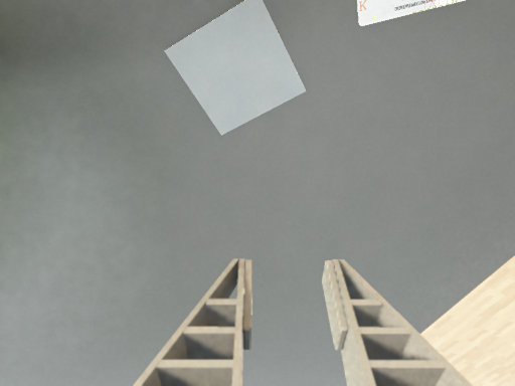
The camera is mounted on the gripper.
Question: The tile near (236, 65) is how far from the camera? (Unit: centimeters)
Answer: 30.7

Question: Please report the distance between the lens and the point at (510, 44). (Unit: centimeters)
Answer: 30.5

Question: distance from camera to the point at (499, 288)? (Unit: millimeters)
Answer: 1669

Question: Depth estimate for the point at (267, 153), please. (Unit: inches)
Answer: 14.2

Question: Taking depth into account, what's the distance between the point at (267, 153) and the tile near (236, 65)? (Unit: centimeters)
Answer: 9.1

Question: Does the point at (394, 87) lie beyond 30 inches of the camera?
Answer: No.

